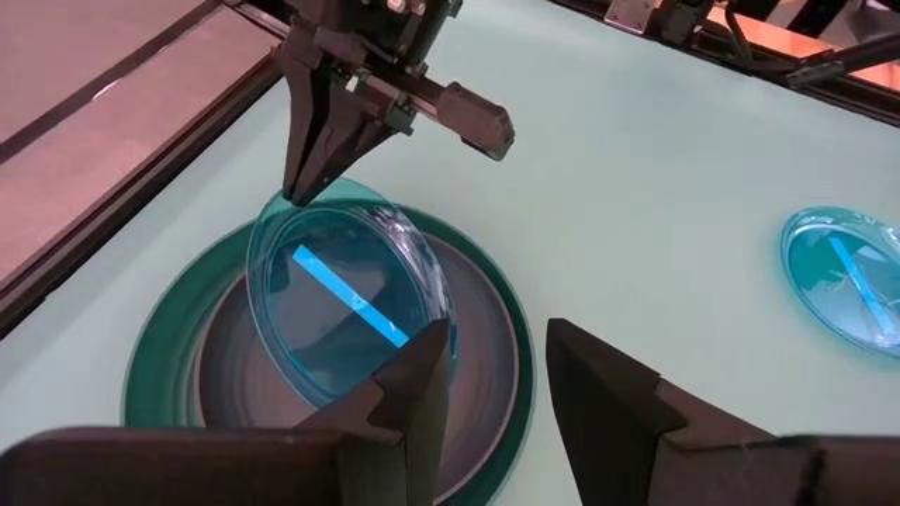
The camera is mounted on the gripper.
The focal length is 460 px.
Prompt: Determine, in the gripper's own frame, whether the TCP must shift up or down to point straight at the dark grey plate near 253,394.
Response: Down

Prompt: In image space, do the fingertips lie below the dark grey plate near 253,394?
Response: No

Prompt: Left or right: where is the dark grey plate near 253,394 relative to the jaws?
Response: Left

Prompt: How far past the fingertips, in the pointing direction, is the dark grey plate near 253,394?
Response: Approximately 12.4 centimeters

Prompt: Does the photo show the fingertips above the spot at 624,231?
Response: No

